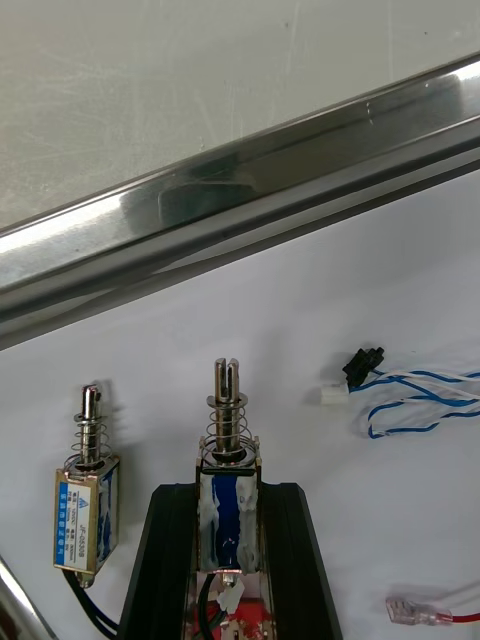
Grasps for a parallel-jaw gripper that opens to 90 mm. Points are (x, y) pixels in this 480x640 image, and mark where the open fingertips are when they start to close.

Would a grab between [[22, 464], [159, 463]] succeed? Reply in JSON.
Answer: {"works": true}

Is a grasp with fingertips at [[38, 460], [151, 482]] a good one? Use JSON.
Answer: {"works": true}

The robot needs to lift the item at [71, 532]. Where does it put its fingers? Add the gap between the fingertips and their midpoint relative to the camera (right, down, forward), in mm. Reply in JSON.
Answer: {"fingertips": [[29, 465], [154, 468]], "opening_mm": 38, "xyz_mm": [-43, 48, 121]}

